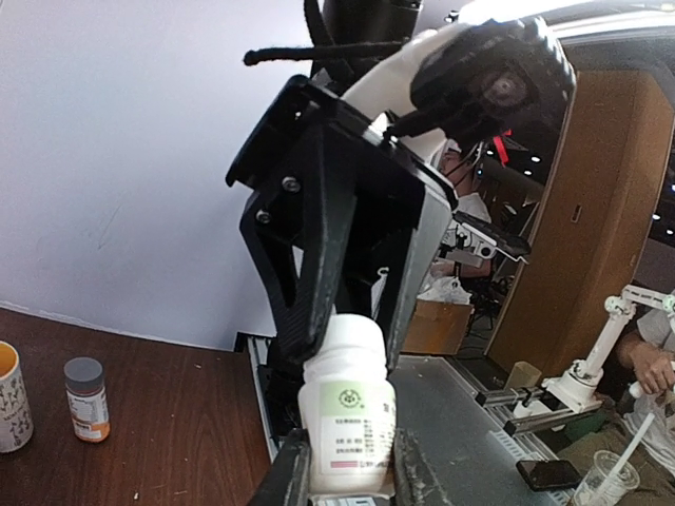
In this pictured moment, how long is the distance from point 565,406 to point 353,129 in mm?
970

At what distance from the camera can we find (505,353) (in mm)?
2734

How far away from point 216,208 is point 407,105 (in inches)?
23.18

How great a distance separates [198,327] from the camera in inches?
28.04

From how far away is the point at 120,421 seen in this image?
405 mm

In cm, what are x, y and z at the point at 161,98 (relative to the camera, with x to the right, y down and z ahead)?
(-34.4, -30.7, 54.9)

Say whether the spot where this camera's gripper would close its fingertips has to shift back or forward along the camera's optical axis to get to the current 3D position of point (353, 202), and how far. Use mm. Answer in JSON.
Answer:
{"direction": "forward", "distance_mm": 24}

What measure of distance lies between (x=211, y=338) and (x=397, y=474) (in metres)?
0.736

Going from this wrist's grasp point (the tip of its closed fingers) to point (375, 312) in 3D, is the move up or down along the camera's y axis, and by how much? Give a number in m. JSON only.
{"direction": "up", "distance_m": 0.035}

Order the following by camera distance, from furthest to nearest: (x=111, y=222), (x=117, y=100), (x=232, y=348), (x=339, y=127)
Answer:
(x=232, y=348)
(x=111, y=222)
(x=117, y=100)
(x=339, y=127)

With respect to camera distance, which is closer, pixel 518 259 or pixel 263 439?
pixel 263 439

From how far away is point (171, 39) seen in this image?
0.516m

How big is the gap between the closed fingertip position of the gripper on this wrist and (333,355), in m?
0.028

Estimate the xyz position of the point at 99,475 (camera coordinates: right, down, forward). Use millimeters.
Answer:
(-301, 258, 306)

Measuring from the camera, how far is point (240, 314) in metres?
0.740

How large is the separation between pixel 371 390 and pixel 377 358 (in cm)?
1.1

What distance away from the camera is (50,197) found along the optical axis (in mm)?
523

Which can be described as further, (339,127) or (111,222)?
(111,222)

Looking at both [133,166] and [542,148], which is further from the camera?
[542,148]

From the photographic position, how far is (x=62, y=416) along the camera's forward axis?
14.07 inches

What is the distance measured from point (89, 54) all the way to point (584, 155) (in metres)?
3.133

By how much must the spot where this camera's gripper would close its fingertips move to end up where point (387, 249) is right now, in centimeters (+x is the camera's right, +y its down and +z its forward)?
(1.6, -5.9, 5.9)

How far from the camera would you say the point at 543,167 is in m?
3.523

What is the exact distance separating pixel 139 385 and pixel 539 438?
0.810 m

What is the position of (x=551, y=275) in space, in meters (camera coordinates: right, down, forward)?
(1.618, 0.092, 2.500)

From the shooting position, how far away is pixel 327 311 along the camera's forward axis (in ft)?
0.334

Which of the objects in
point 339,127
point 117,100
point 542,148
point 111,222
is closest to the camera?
point 339,127
